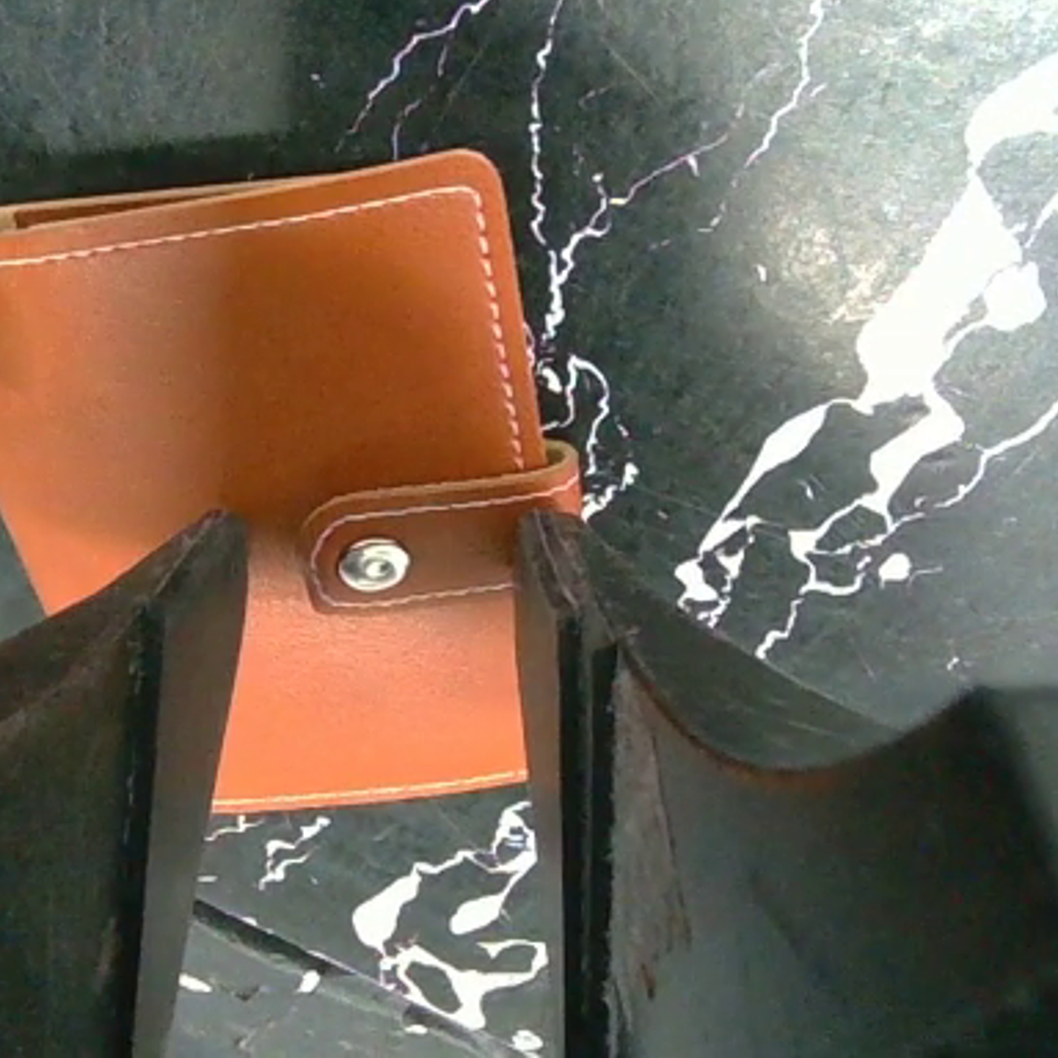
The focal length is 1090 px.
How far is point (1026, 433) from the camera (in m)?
0.143
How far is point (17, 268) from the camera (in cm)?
13.3
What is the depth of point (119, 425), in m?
0.143
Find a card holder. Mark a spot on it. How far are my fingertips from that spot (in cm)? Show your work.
Where the fingertips would meet: at (378, 529), depth ~ 14.9 cm
Card holder: at (285, 354), depth ~ 13.6 cm
Forward = object depth - fingertip depth = 13.6 - 14.9 = -1.3 cm
Right of the fingertips ~ -1.1 cm
Down from the fingertips ~ -2.3 cm
Distance = sqrt(forward**2 + right**2 + down**2) = sqrt((-1.3)**2 + (-1.1)**2 + (-2.3)**2) = 2.9 cm
